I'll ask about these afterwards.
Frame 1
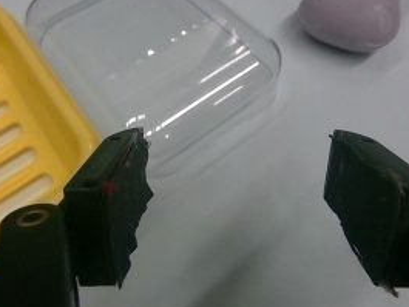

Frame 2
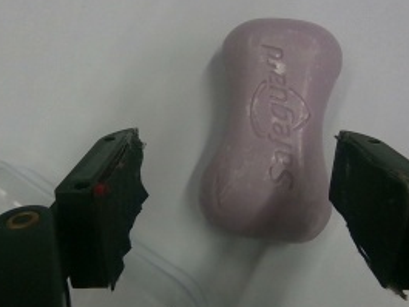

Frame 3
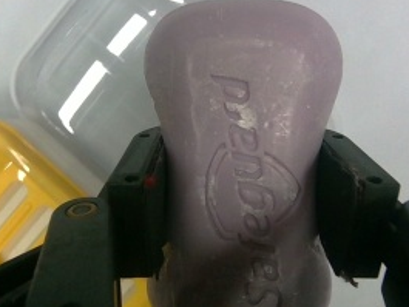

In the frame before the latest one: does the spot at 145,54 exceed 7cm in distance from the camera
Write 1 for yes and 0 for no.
1

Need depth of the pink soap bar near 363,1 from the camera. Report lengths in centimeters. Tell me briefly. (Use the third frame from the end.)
It's about 16.1cm away.

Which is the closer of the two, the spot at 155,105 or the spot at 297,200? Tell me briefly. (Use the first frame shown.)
The spot at 297,200 is closest.

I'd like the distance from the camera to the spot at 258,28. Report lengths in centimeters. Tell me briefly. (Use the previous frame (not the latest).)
It's about 13.6cm away.

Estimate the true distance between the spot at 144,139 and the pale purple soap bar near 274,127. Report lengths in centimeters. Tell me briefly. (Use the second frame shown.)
Looks like 6.8cm.

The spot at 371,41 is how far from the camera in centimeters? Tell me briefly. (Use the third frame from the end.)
I'd estimate 16.4cm.

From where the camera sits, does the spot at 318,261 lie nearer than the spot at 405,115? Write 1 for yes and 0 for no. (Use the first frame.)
1

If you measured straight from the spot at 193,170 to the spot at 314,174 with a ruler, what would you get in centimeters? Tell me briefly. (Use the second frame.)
Looks like 5.7cm.

